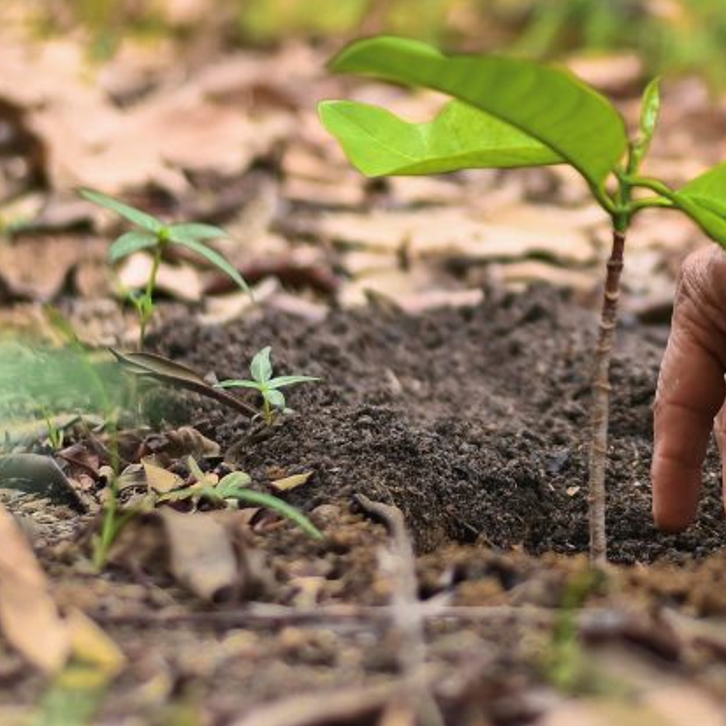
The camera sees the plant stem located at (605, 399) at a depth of 90 cm.
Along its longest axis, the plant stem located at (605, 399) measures 11 cm.
